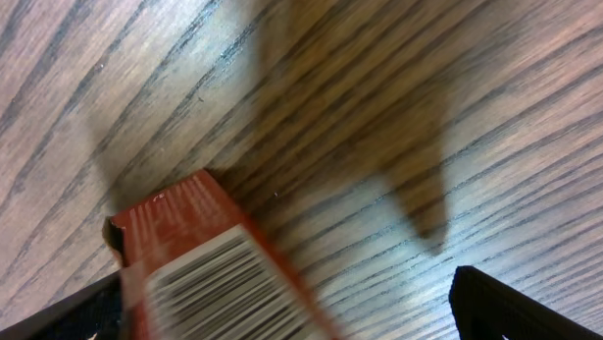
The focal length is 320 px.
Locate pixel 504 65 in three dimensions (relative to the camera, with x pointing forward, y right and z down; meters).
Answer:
(0.077, 0.049, -0.025)

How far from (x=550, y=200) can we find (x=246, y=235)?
90mm

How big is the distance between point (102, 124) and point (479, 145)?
0.102 meters

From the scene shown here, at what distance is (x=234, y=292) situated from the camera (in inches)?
2.67

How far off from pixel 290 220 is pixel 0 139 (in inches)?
3.35

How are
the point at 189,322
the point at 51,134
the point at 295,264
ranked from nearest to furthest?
the point at 189,322 → the point at 51,134 → the point at 295,264

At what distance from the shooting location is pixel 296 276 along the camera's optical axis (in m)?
0.110

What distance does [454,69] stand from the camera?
3.05 inches

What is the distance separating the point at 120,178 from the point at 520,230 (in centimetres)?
12.4

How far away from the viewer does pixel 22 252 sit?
106mm

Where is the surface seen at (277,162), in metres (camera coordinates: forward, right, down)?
(0.090, -0.007, -0.002)

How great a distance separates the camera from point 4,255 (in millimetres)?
107

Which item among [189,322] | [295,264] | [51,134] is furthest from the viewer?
[295,264]

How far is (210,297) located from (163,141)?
0.044 metres

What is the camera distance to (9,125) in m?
0.084

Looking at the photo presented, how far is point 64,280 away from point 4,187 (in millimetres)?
40

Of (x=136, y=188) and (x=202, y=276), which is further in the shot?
(x=136, y=188)

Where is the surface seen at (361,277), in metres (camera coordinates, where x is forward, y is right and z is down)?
(0.111, 0.021, 0.037)

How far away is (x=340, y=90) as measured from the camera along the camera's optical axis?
0.080 m

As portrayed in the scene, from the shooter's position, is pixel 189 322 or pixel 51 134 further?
pixel 51 134

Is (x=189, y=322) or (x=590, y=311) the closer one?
(x=189, y=322)

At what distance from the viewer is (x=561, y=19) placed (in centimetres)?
7.2

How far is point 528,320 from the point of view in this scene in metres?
0.064
